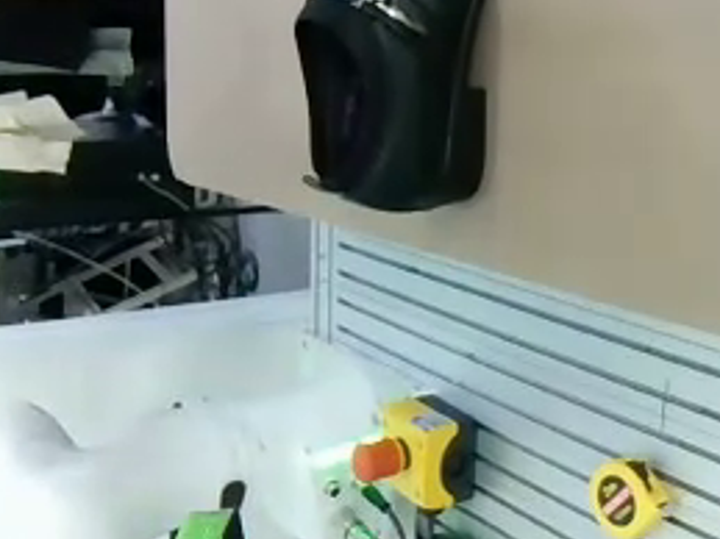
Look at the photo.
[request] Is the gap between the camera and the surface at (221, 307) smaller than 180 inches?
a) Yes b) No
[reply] a
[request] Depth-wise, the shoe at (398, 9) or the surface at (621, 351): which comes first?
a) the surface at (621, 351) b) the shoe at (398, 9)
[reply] b
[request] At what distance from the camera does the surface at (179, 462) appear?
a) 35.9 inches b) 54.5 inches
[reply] a
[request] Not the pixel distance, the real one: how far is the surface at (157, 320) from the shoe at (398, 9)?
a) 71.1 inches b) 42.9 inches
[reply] a
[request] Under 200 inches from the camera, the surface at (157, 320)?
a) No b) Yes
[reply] b
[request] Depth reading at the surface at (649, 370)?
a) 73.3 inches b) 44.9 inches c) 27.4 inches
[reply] c
